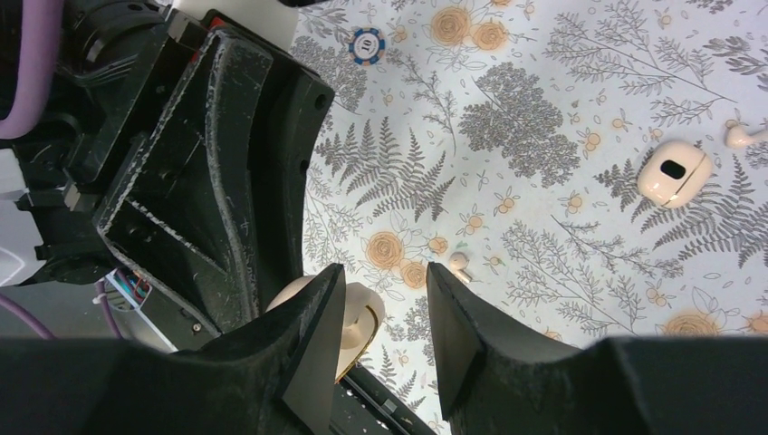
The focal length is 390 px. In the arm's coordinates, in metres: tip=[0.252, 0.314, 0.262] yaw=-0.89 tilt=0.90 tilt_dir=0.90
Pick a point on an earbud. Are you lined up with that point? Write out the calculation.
Earbud: pixel (740, 140)
Going straight down, the gripper lands at: (455, 239)
Gap right in the image: about 0.239 m
Gap up in the image: about 0.087 m
Image right, in the arm's axes = (cos(yaw), sin(yaw)) = (cos(-0.89), sin(-0.89)) = (0.629, -0.777)
Image up, in the arm's axes = (-sin(yaw), cos(yaw)) = (0.777, 0.629)
Move = gap right * image right + gap up * image up = 0.239 * (0.629, -0.777) + 0.087 * (0.777, 0.629) = (0.218, -0.131) m
New position = tip + move = (0.252, 0.314) + (0.218, -0.131) = (0.470, 0.183) m
Distance to move = sqrt(0.218^2 + (-0.131)^2) = 0.254 m
Lined up (within 0.02 m)? 0.254 >= 0.02, so no
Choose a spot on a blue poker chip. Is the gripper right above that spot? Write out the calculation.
Blue poker chip: pixel (366, 45)
Going straight down, the gripper lands at: (455, 239)
Gap right in the image: about -0.093 m
Gap up in the image: about 0.206 m
Image right, in the arm's axes = (cos(yaw), sin(yaw)) = (cos(-0.89), sin(-0.89)) = (0.629, -0.777)
Image up, in the arm's axes = (-sin(yaw), cos(yaw)) = (0.777, 0.629)
Move = gap right * image right + gap up * image up = -0.093 * (0.629, -0.777) + 0.206 * (0.777, 0.629) = (0.102, 0.202) m
New position = tip + move = (0.252, 0.314) + (0.102, 0.202) = (0.354, 0.516) m
Distance to move = sqrt(0.102^2 + 0.202^2) = 0.226 m
Lined up (within 0.02 m)? 0.226 >= 0.02, so no
